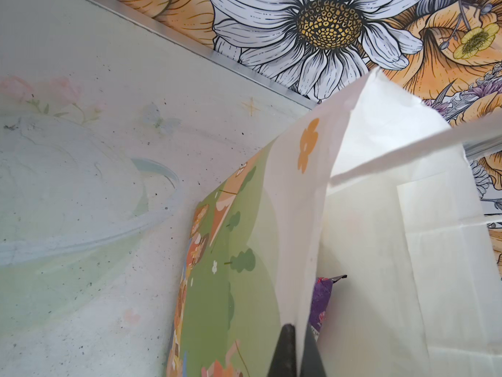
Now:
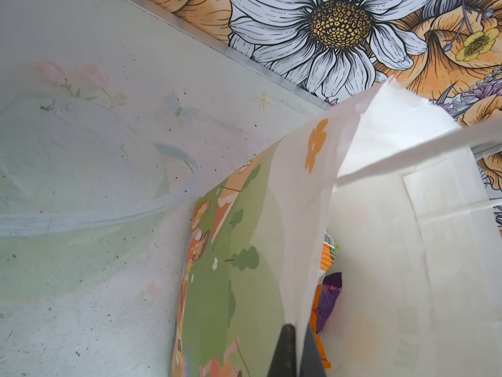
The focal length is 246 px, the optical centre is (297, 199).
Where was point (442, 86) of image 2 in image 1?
[440, 85]
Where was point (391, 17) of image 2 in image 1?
[383, 15]
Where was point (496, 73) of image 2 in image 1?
[496, 70]
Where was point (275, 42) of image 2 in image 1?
[262, 44]
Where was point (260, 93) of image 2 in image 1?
[247, 99]
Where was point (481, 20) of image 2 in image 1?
[479, 15]
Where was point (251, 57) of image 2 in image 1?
[238, 61]
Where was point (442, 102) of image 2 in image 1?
[441, 101]
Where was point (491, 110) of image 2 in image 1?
[492, 108]
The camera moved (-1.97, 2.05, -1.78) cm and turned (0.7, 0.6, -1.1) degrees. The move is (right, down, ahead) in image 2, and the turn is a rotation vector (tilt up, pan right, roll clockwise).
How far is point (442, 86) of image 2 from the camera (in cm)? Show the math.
Match in image 1: (440, 85)
Lens distortion: small, but non-square pixels can throw off triangulation
Depth ~ 52.6 cm
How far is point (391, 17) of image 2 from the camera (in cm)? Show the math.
Match in image 1: (383, 15)
Lens distortion: small, but non-square pixels can throw off triangulation
Depth ~ 39.7 cm
